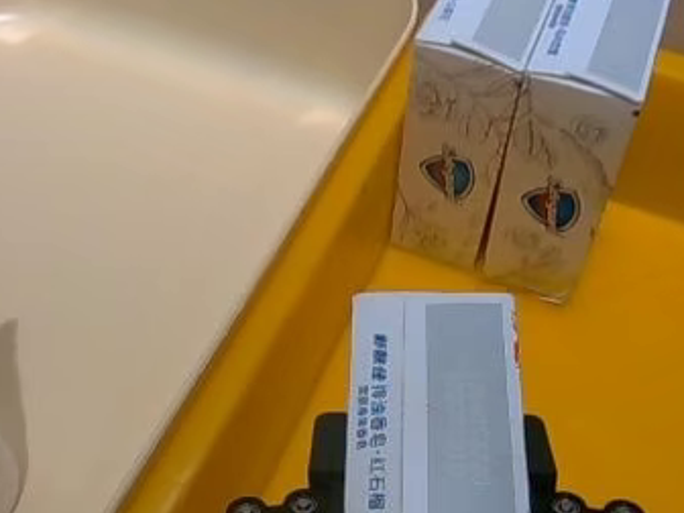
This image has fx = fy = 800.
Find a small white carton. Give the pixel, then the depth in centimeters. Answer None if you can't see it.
(436, 434), 15.0 centimetres
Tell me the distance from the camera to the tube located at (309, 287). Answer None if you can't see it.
None
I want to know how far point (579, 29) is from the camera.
24.3 centimetres
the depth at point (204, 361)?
19.8 centimetres
